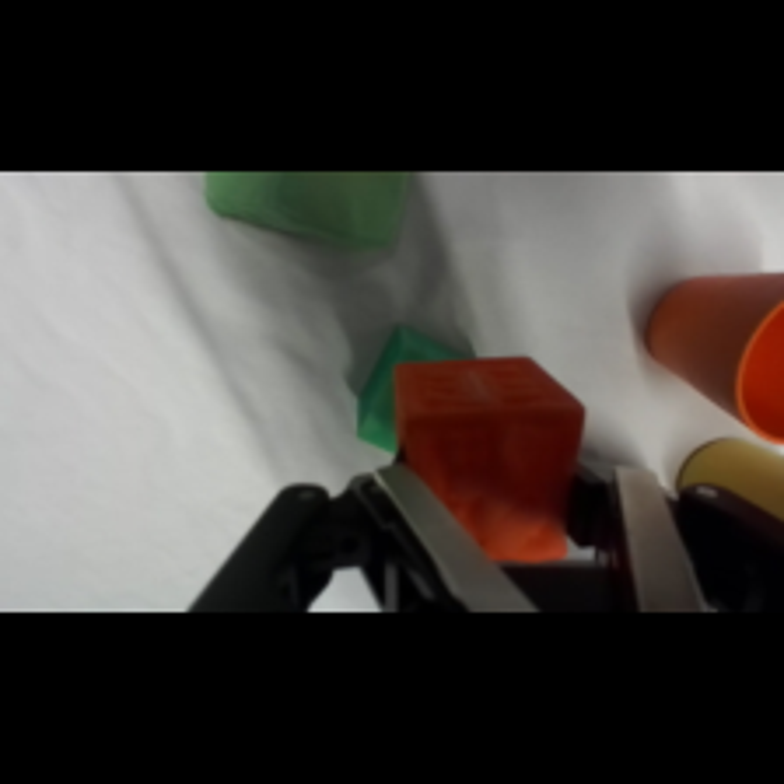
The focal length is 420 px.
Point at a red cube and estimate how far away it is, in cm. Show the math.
Pixel: (495, 442)
Edges: (407, 462), (575, 462)
Span in pixels = 575 − 407 = 168 px
Real span ≈ 4.9 cm
Distance from the camera = focal length × real span ÷ span in pixels = 420 × 4.9 ÷ 168 = 12.2 cm
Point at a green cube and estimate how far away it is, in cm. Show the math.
Pixel: (344, 208)
Edges: (218, 210), (400, 210)
Span in pixels = 400 − 218 = 182 px
Real span ≈ 8.9 cm
Distance from the camera = focal length × real span ÷ span in pixels = 420 × 8.9 ÷ 182 = 20.5 cm
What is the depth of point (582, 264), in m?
0.245
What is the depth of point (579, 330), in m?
0.258
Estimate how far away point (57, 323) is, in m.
0.236
